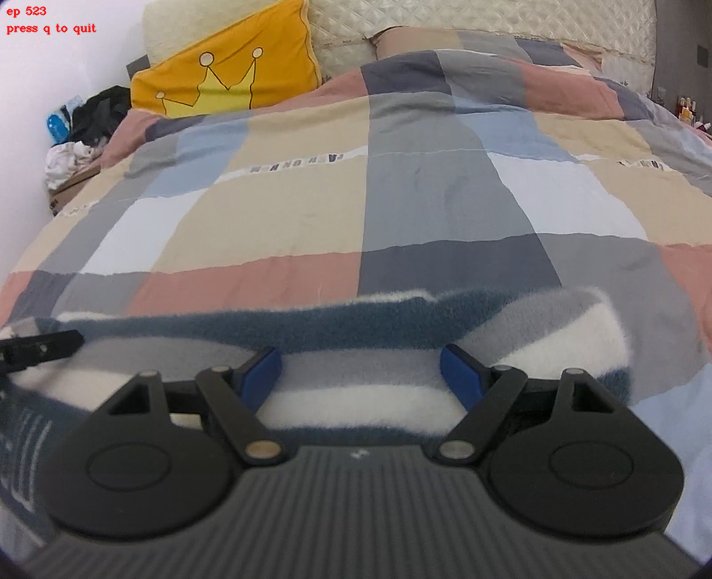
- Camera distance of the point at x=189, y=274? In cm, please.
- About 30.6 cm.
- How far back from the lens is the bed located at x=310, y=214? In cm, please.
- About 35.0 cm.
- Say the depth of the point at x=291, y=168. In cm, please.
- About 45.0 cm.
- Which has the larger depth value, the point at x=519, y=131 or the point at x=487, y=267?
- The point at x=519, y=131.
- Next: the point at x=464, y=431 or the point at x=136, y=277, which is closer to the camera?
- The point at x=464, y=431.
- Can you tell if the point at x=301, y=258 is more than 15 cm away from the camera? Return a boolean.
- True
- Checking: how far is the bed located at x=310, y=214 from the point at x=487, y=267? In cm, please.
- About 19.1 cm.
